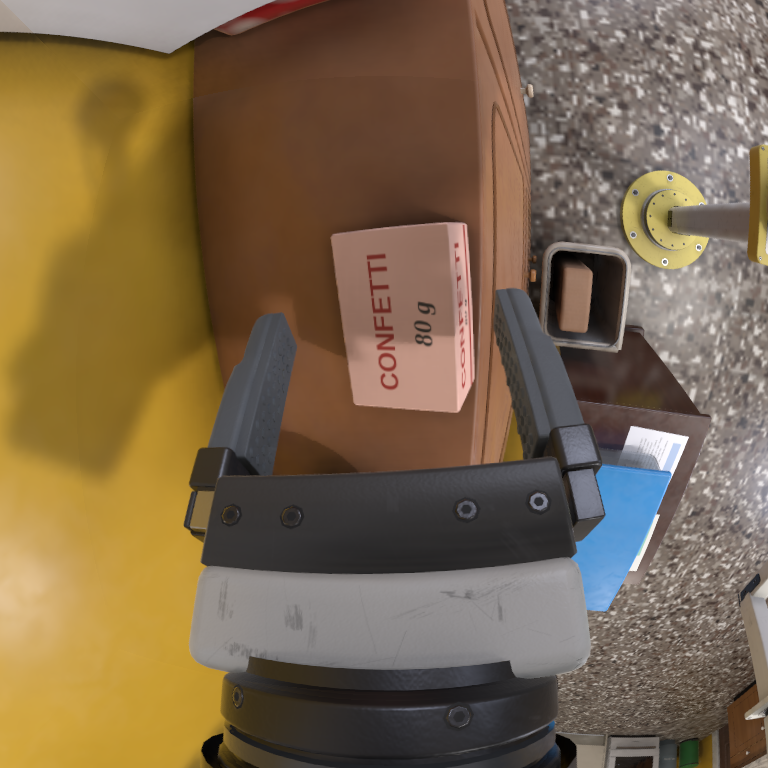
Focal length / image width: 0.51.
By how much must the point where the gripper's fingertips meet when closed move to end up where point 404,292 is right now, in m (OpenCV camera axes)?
(0.005, -0.010, 0.007)

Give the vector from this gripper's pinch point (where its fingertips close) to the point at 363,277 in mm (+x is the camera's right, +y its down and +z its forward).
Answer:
(-10, -17, 11)

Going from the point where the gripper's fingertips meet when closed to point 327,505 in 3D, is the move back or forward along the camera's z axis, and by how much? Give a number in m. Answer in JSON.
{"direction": "back", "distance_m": 0.060}

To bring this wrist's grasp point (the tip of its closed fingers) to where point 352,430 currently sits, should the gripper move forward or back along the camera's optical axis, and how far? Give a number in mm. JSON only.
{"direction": "forward", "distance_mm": 86}

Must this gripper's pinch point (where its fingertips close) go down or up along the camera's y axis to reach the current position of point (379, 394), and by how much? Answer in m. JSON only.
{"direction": "down", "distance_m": 0.026}

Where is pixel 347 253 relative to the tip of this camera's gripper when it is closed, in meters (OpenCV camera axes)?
(-0.015, -0.026, 0.009)

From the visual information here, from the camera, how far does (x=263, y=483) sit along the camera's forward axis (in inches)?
2.89

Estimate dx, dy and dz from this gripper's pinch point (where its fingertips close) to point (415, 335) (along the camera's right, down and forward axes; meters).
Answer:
(0.009, 0.004, 0.012)

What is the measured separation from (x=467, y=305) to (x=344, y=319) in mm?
49

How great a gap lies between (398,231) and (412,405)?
0.066m

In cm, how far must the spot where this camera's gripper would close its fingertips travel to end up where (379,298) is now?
1.5

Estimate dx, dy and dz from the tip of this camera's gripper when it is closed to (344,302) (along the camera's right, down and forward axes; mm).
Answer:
(-17, -9, 18)

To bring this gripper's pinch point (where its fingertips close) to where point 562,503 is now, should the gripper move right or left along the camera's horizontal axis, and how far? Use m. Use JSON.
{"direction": "right", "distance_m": 0.029}

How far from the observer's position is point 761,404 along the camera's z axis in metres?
1.128

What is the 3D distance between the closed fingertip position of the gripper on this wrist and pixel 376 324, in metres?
0.017

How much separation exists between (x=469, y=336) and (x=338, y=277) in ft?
0.192

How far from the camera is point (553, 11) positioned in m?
0.890

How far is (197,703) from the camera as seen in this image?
0.215 metres

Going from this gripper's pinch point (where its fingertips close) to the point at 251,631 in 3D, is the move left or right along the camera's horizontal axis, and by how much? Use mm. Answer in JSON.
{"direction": "left", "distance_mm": 24}

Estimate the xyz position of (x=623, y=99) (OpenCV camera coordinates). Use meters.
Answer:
(0.860, -1.022, 0.959)
